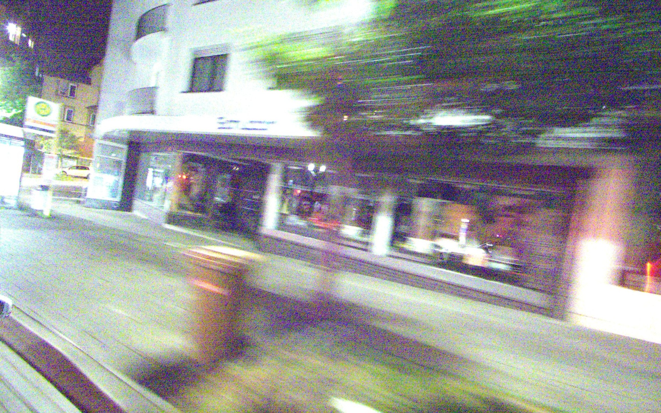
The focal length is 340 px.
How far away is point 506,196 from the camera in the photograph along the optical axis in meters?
7.13

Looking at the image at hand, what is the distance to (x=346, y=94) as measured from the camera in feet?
5.62

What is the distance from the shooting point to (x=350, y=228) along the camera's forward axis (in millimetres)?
8543

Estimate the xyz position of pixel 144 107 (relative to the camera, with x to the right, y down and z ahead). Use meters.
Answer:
(-6.91, -3.83, 12.52)

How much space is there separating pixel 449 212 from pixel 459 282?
162 cm

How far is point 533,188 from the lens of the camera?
633cm

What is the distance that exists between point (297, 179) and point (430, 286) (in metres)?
6.64

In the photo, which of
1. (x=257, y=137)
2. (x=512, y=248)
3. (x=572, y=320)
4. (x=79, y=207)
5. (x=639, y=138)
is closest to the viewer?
(x=639, y=138)

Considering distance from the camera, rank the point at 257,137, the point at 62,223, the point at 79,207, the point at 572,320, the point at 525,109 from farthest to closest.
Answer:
the point at 79,207 → the point at 62,223 → the point at 257,137 → the point at 572,320 → the point at 525,109

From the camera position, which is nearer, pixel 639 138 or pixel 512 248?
pixel 639 138

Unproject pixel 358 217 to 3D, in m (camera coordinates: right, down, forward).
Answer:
(0.70, 0.04, 8.85)

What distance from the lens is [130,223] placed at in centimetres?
1194

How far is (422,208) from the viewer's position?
807 cm

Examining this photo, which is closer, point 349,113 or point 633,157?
point 349,113

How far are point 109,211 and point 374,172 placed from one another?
53.1 ft

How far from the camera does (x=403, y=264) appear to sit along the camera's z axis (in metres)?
7.45

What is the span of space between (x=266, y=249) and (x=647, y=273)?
813cm

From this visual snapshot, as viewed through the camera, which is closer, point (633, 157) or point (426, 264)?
point (633, 157)

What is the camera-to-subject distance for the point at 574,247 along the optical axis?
5.87 m

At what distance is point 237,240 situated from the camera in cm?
1093

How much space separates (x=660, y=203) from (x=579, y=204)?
1.33 metres

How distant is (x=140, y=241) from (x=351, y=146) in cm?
823

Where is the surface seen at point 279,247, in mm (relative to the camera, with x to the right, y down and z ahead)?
(-1447, 845, 9281)
